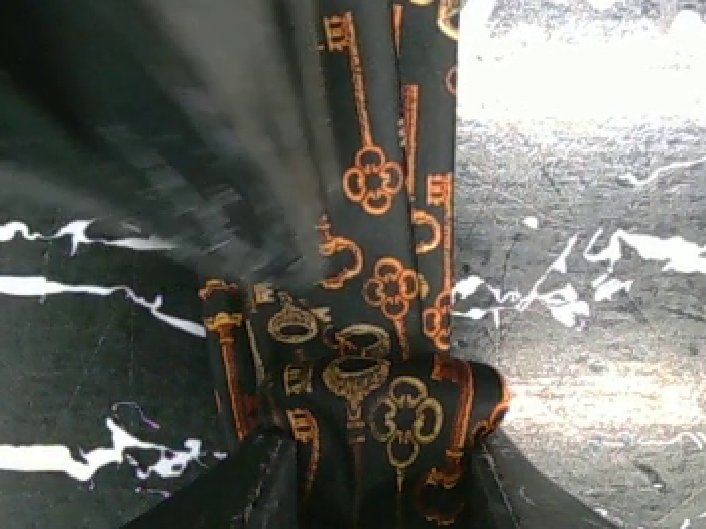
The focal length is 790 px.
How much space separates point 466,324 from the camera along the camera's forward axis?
151mm

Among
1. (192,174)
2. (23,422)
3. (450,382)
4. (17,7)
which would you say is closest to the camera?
(17,7)

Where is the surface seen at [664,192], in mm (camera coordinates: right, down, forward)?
(59, -13, 146)

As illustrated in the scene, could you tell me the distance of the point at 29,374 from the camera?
154 mm

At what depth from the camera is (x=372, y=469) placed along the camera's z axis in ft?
0.437

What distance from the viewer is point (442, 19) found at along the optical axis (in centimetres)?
13.2

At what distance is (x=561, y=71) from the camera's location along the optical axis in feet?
0.465

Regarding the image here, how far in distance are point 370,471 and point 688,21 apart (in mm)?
98

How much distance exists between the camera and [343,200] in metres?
0.140

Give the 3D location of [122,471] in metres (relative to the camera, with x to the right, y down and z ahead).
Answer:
(-0.046, 0.042, 0.158)

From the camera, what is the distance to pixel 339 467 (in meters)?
0.133

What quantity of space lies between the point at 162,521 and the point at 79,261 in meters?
0.078

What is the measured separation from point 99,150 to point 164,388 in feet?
0.247

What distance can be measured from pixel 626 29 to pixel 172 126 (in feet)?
0.309

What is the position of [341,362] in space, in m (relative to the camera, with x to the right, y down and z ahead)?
(-0.002, 0.018, 0.142)

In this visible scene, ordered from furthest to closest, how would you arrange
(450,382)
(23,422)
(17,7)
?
(23,422), (450,382), (17,7)

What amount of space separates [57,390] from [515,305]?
90 millimetres

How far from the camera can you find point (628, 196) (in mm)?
146

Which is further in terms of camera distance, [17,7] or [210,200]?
[210,200]

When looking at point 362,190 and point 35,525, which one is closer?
point 362,190

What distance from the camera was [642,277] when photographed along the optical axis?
0.489 feet

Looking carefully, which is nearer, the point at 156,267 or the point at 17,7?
the point at 17,7

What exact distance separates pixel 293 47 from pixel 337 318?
0.060 meters
